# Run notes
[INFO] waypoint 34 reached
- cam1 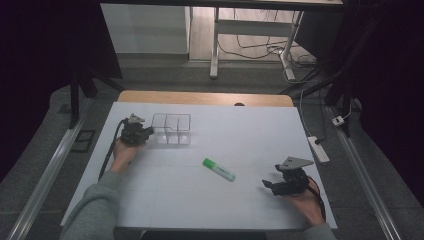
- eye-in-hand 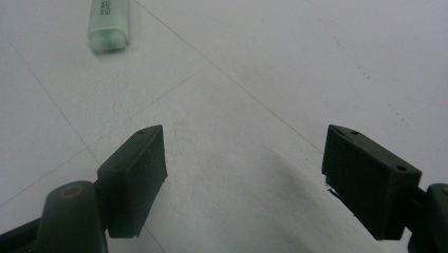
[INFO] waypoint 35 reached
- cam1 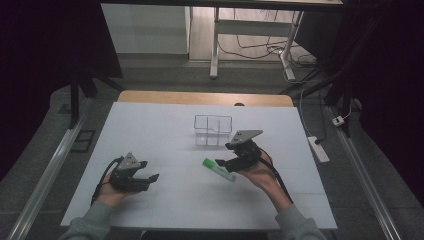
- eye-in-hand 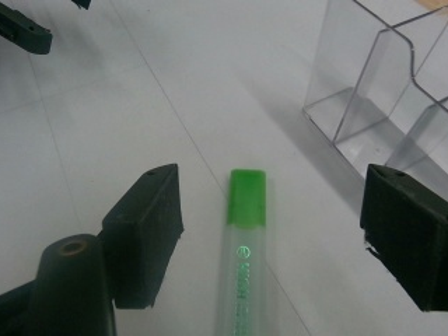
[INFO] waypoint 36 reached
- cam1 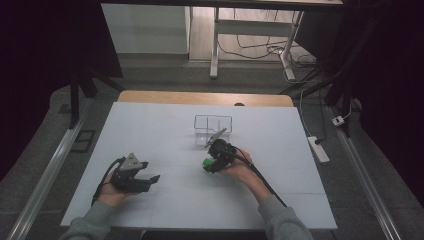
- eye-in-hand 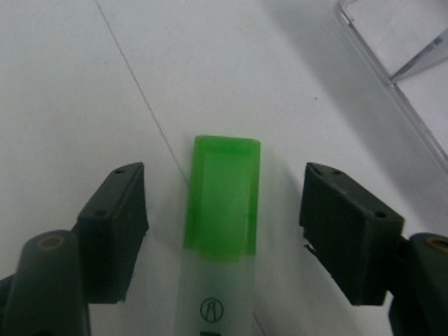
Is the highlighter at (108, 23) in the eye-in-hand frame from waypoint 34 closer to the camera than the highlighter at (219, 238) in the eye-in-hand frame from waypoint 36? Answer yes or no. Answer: No
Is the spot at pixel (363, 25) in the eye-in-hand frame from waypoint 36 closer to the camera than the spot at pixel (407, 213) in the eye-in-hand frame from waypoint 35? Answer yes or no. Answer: No
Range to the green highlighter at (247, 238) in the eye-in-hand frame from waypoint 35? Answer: 17.6 cm
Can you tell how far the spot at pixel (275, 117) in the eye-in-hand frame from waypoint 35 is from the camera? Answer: 24.2 cm
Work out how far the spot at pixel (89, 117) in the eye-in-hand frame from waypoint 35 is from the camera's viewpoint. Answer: 24.9 cm
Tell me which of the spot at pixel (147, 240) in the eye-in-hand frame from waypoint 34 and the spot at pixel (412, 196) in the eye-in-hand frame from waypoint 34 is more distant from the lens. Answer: The spot at pixel (147, 240) in the eye-in-hand frame from waypoint 34
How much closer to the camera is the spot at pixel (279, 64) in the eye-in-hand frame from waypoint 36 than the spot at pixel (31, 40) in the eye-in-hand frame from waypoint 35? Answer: 8.4 cm
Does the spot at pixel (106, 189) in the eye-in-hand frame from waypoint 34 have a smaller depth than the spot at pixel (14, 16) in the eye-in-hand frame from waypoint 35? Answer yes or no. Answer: Yes
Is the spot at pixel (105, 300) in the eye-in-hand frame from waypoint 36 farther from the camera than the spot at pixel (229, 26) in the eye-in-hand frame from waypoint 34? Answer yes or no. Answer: No
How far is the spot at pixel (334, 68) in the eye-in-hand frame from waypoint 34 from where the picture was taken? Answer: 16.1 cm
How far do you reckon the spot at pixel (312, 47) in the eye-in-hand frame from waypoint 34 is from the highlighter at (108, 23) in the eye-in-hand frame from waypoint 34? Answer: 14.3 cm
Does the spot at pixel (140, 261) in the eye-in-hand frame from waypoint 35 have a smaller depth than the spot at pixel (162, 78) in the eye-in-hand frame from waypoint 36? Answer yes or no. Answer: Yes
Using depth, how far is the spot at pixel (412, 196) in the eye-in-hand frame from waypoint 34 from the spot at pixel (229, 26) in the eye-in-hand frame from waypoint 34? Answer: 15.7 cm
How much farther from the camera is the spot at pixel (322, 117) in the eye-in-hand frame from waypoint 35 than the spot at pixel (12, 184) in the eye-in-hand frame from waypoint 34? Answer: 10.7 cm
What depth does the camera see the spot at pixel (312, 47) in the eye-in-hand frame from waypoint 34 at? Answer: 17.0 cm
